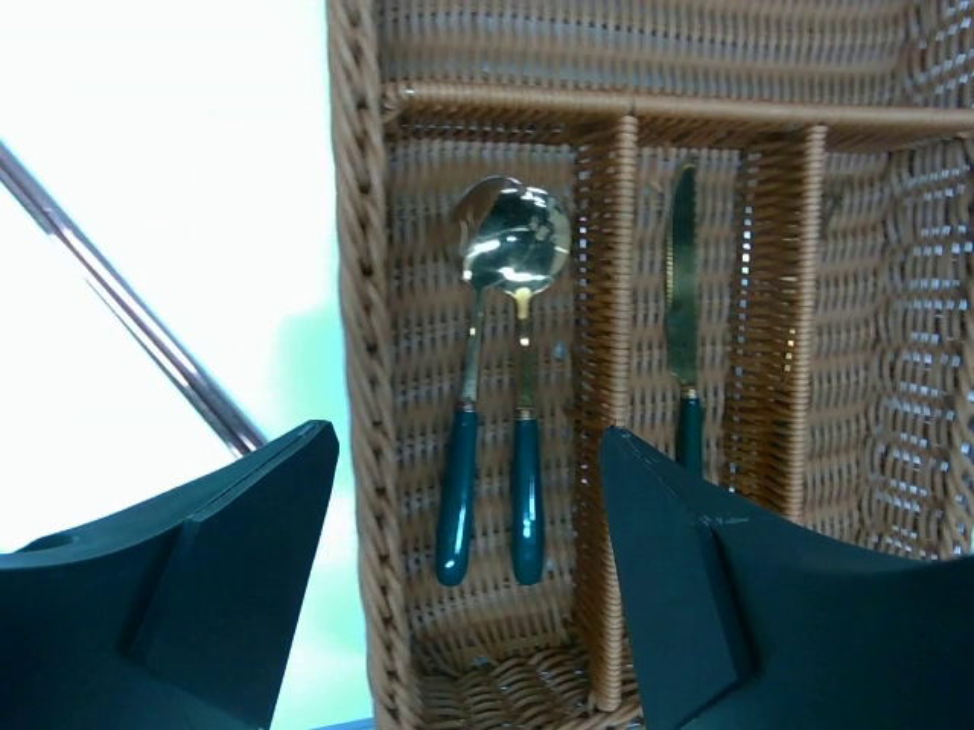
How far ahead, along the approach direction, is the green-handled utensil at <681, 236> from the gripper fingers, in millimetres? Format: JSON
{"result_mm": 148}
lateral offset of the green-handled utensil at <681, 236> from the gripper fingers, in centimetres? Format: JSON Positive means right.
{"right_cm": 9.7}
